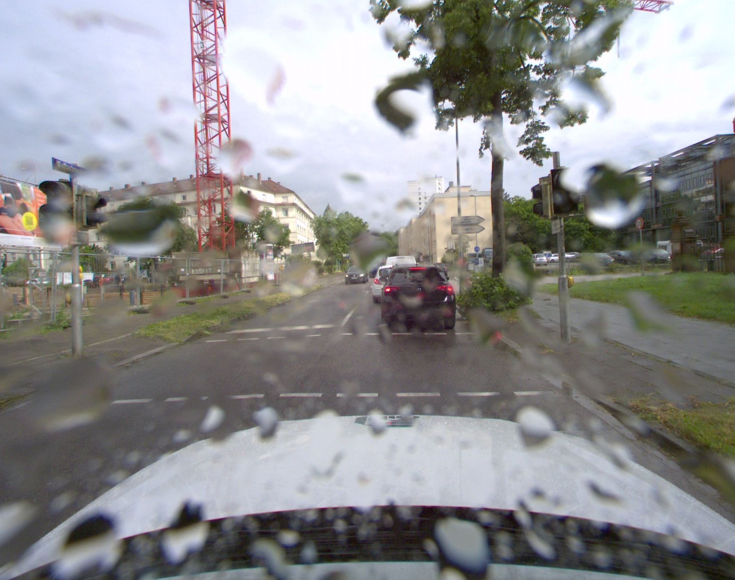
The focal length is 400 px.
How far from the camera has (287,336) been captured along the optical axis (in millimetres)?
9070

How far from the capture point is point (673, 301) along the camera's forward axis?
977 centimetres

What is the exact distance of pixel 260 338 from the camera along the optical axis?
9095 millimetres

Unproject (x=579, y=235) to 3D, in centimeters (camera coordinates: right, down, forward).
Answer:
(4084, -1048, 7433)

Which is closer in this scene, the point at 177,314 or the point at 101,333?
the point at 101,333

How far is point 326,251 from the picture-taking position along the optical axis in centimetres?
6670

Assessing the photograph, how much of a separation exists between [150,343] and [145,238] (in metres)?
41.5

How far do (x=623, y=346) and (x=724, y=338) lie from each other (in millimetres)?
1549

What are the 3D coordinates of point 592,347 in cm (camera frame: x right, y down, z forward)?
(359, 90, 624)

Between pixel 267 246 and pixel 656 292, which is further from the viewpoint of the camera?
pixel 267 246

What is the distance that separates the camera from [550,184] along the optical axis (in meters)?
6.52

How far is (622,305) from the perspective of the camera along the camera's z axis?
10.4 meters

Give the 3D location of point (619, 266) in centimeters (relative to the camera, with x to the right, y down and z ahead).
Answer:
(2337, -216, 3569)

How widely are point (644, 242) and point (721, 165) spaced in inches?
780

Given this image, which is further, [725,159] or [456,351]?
[725,159]

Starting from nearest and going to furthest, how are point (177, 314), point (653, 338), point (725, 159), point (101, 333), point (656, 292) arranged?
point (653, 338) → point (101, 333) → point (656, 292) → point (177, 314) → point (725, 159)

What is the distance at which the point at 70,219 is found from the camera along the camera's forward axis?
22.9 ft

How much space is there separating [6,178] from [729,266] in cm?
2729

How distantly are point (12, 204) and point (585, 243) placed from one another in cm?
8166

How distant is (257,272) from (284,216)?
160 ft

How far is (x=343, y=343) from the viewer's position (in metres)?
8.95

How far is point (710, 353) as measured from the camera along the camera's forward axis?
5.28m

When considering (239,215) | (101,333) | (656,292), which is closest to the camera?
(101,333)
